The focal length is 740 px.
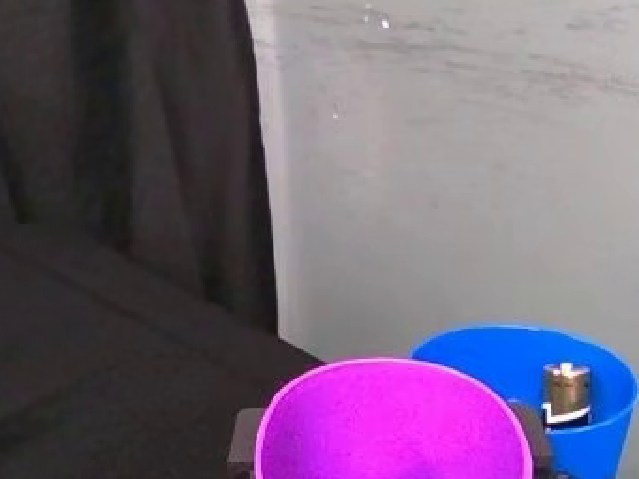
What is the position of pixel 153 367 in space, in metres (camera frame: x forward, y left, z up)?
(0.557, 0.123, -0.094)

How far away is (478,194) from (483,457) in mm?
626

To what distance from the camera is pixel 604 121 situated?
2.074 ft

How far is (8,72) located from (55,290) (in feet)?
0.835

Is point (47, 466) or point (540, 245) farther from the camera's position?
point (540, 245)

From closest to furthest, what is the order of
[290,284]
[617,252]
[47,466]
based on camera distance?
[47,466] → [617,252] → [290,284]

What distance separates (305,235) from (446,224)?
248 millimetres

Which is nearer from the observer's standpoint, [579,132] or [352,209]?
[579,132]

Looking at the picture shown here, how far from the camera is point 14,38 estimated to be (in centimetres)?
76.1

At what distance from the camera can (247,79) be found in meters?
0.891

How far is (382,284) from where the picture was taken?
0.924m

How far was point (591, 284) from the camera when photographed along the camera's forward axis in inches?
27.70

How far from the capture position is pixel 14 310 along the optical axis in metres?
0.651

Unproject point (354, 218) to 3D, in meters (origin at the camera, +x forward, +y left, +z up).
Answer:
(0.918, -0.043, 0.027)

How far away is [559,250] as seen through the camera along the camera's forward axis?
2.348 feet

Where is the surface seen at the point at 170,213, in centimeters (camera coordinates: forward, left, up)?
(92.7, 18.6, 3.4)

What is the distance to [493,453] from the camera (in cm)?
15.4

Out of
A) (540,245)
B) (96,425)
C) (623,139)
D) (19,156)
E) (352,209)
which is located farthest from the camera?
(352,209)

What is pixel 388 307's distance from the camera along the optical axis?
930mm

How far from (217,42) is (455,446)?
30.23 inches

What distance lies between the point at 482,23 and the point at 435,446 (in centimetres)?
59.0

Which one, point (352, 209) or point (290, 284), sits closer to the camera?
point (352, 209)

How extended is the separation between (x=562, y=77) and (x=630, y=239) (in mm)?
157
